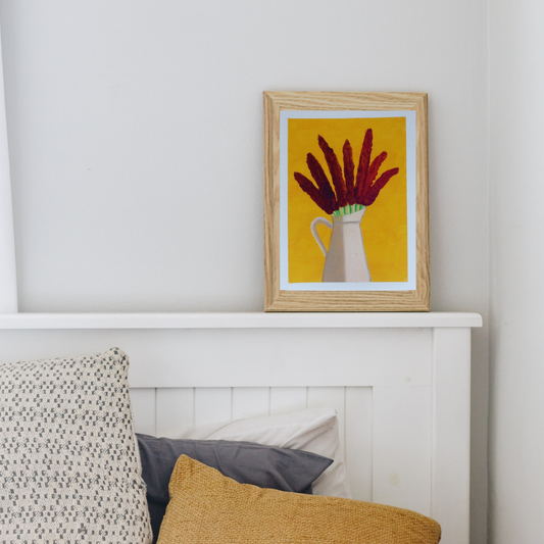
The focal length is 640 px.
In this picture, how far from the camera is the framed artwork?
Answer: 1.164 m.
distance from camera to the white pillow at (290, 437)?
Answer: 1.059 m.
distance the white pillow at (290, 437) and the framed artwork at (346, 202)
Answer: 0.427 m.
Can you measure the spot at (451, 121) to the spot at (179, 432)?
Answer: 0.752 m.
